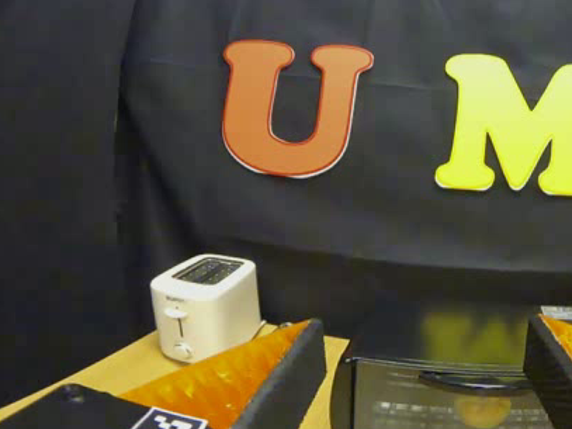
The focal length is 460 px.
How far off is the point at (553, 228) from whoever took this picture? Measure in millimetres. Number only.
709
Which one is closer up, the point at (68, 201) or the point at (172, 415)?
point at (172, 415)
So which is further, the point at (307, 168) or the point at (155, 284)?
point at (307, 168)
